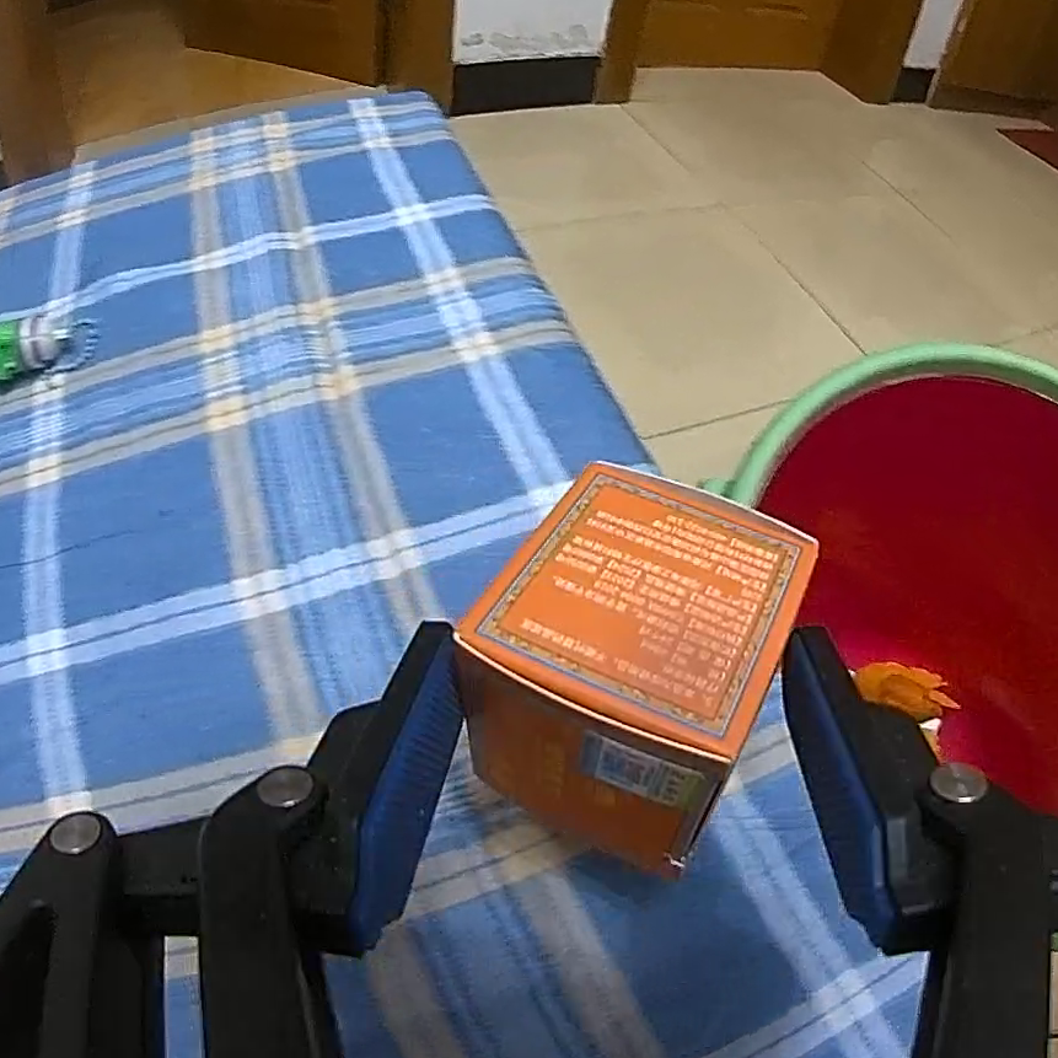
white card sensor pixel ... no white card sensor in this image
the orange box at pixel (643, 649) distance to camera ... 107 mm
